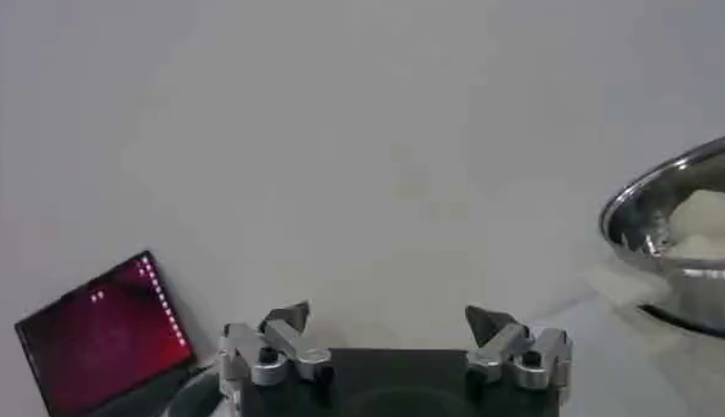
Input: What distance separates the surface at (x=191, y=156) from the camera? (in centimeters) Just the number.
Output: 75.8
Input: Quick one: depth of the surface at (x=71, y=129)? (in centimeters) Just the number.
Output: 79.3
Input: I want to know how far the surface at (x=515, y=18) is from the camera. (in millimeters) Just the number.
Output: 612
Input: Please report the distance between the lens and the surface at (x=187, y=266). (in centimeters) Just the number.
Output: 80.1
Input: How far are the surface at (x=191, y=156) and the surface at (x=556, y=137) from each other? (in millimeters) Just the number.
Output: 644
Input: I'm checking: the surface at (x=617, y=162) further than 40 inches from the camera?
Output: No
